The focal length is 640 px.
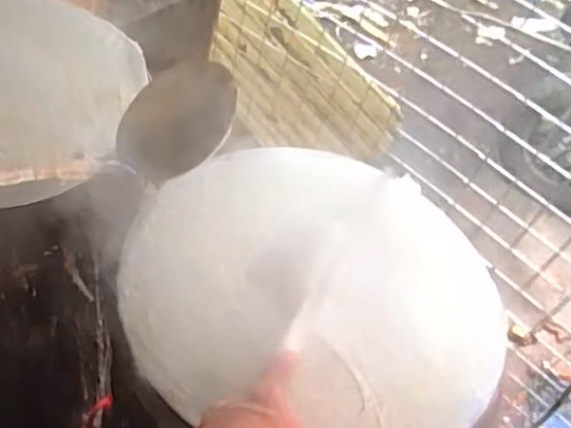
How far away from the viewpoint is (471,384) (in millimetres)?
613

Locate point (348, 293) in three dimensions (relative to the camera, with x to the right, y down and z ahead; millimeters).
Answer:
(56, 76, 621)

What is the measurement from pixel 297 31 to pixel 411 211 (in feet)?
2.761

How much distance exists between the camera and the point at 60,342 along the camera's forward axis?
806 millimetres

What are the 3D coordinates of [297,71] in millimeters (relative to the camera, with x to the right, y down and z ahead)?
(19, -318, 1523)

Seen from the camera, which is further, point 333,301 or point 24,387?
point 24,387

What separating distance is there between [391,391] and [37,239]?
0.393m

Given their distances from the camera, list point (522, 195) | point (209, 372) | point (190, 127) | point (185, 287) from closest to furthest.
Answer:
point (190, 127) < point (209, 372) < point (185, 287) < point (522, 195)

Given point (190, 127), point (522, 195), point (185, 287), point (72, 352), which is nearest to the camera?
point (190, 127)

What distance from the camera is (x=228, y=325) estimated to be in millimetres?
584

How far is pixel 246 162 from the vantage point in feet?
2.420

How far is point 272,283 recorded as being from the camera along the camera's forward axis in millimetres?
618

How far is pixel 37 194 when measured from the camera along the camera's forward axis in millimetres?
629

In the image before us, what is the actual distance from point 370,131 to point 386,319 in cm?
86.7

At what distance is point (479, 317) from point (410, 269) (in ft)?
0.262

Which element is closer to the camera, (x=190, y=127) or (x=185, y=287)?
(x=190, y=127)

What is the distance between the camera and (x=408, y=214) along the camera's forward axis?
2.339 ft

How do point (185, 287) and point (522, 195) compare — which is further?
point (522, 195)

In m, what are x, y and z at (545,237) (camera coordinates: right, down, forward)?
(0.472, 0.050, 1.297)

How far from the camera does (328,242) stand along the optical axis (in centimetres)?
64.9

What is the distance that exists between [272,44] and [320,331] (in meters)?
1.048

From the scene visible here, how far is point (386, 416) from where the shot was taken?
57.3cm

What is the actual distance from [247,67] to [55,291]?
0.976 metres
